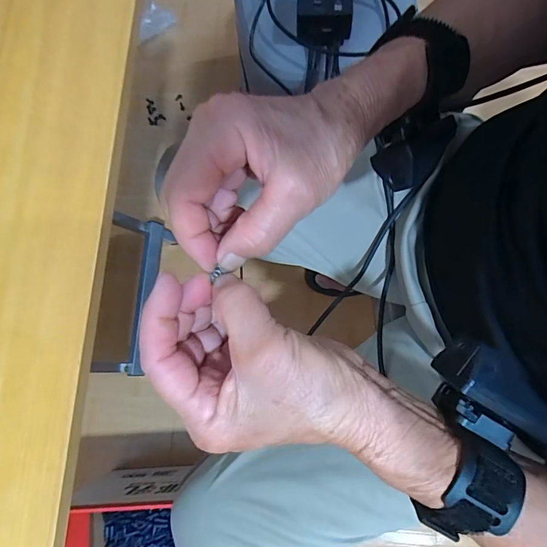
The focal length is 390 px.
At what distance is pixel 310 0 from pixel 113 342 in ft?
2.17

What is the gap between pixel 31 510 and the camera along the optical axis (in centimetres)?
27.1

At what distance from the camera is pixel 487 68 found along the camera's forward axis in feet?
0.92

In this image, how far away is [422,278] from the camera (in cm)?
36.9

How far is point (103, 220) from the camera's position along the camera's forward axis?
1.025 ft

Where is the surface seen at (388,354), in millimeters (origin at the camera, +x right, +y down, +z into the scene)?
(118, 82, 387)

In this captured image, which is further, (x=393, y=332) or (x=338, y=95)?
(x=393, y=332)

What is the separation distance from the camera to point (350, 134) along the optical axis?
0.658 ft

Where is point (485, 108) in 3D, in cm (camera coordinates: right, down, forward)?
(20.4, -15.6, 37.0)

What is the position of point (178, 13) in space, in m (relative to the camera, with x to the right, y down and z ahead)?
(-0.222, -0.625, 0.975)

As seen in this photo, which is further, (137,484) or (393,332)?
(137,484)

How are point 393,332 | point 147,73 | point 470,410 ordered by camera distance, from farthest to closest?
1. point 147,73
2. point 393,332
3. point 470,410

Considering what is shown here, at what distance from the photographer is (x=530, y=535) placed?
7.02 inches

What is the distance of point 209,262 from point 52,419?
0.18 metres

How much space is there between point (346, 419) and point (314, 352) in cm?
3.2

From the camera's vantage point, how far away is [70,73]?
347 mm

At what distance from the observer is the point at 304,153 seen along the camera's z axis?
187mm

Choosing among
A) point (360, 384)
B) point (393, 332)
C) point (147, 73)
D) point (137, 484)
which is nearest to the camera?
point (360, 384)

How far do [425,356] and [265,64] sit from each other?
17.91 inches

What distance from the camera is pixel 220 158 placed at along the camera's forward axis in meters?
0.18

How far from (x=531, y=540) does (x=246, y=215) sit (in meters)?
0.21

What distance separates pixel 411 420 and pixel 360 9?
24.00 inches
